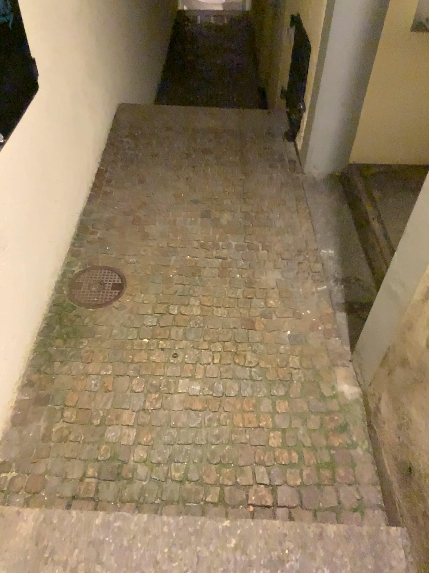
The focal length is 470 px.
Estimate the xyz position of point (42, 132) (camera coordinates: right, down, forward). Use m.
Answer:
(-0.76, -0.65, 2.08)

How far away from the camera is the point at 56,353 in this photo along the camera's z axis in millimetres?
2096

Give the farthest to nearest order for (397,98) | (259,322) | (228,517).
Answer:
(397,98), (259,322), (228,517)

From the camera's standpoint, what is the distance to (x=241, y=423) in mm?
1877

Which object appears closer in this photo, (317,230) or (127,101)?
(317,230)

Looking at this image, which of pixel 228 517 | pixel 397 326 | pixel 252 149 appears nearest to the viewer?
pixel 228 517

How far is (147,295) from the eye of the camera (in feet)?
7.75

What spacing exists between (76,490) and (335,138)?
234 cm

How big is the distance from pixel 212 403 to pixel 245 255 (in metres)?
0.92

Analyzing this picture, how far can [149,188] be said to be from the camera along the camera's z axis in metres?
2.99

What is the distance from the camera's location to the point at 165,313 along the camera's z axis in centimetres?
228

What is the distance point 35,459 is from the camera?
1767 mm

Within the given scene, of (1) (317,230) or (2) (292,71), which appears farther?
(2) (292,71)

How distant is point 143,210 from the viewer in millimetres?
2832

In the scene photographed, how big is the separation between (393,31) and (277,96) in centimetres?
120

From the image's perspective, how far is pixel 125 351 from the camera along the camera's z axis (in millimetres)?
2113

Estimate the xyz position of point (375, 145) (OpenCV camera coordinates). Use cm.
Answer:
(99, -83, 290)

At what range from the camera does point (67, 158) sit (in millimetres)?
2449

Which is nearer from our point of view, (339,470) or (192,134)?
(339,470)

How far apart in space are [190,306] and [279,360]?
51 cm

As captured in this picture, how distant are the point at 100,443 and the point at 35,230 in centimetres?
94

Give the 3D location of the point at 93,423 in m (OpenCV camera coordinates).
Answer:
(-0.48, 0.56, 1.87)

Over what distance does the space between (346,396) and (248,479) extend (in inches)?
21.3
